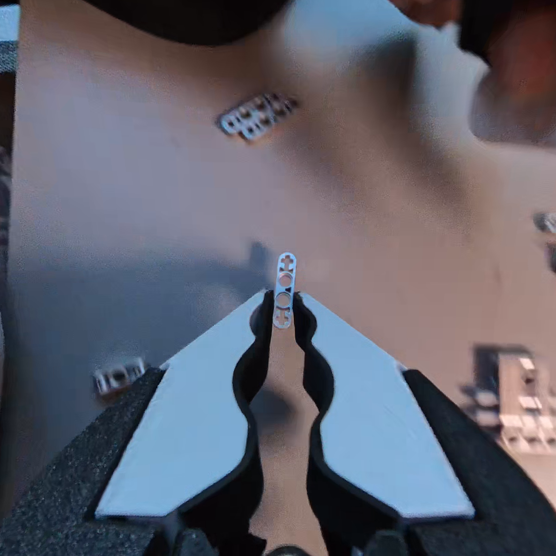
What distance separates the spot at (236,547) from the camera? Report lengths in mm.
134

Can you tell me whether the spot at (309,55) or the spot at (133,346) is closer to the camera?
spot at (133,346)

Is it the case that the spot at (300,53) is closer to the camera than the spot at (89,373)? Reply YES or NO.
NO

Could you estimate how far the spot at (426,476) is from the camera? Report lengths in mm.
64

